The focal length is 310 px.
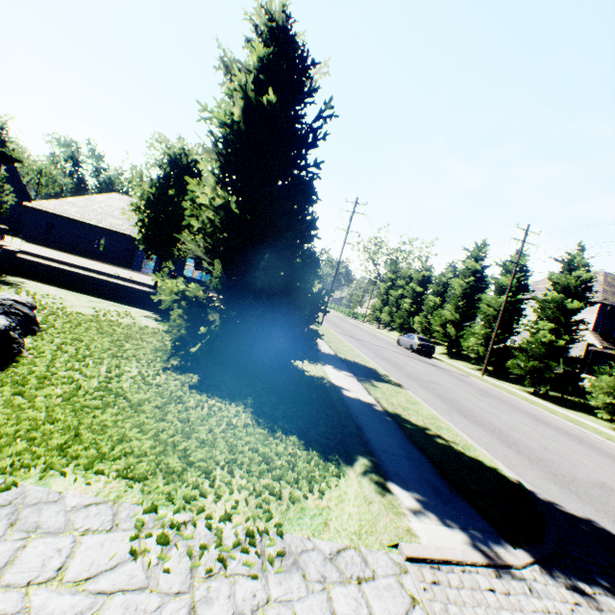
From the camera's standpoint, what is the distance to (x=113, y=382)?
5.44 metres

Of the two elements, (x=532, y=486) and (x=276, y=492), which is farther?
(x=532, y=486)

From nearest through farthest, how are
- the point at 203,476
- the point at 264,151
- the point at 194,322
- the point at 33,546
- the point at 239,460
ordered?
the point at 33,546 < the point at 203,476 < the point at 239,460 < the point at 194,322 < the point at 264,151

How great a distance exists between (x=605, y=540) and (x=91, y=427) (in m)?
7.88

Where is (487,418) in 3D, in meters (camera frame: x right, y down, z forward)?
(6.37, 3.92, 10.87)

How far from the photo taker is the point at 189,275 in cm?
4234

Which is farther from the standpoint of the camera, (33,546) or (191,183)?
(191,183)

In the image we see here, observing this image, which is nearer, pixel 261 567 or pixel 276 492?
pixel 261 567

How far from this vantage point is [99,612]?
2104 mm

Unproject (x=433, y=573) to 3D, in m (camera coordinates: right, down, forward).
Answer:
(1.33, 2.81, 3.25)

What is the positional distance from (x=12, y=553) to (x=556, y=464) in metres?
10.6

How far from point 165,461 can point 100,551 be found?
4.20 ft

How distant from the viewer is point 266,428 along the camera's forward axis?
212 inches

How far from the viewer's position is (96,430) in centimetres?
397

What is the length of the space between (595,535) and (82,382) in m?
8.72

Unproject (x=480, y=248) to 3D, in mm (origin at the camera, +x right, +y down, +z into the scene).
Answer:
(17803, -6066, 31562)

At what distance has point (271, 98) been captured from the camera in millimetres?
7422

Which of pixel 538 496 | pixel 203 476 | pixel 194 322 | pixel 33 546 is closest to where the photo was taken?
pixel 33 546

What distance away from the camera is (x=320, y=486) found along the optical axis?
4102 mm

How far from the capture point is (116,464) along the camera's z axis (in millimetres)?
3533

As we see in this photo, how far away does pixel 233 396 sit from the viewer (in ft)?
21.0

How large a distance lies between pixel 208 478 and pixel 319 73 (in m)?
10.4

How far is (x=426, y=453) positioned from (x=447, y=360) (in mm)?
25018
